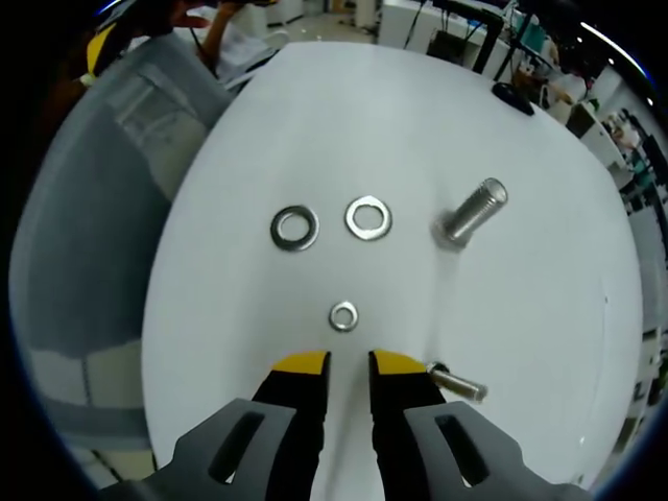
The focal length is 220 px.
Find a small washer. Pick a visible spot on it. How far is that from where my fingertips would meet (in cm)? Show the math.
Where the fingertips would meet: pixel (348, 355), depth ≈ 12.5 cm
Small washer: pixel (367, 235), depth ≈ 15.6 cm
Ahead = object depth − fingertip depth = 15.6 − 12.5 = 3.1 cm
Right of the fingertips ≈ 1.5 cm
Down from the fingertips ≈ -7.5 cm
Total distance = √(ahead² + right² + down²) = √(3.1² + 1.5² + (-7.5)²) = 8.3 cm
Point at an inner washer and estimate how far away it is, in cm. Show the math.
Pixel: (341, 307)
Edges: (329, 322), (357, 313)
Size in the image = √((357 − 329)² + (322 − 313)²) = 29 px
Actual size ≈ 1.9 cm
Distance = focal length × actual size / size in the image = 220 × 1.9 / 29 = 14.4 cm
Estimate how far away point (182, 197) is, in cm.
16.5
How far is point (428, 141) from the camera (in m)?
0.193
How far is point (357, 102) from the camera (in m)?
0.210
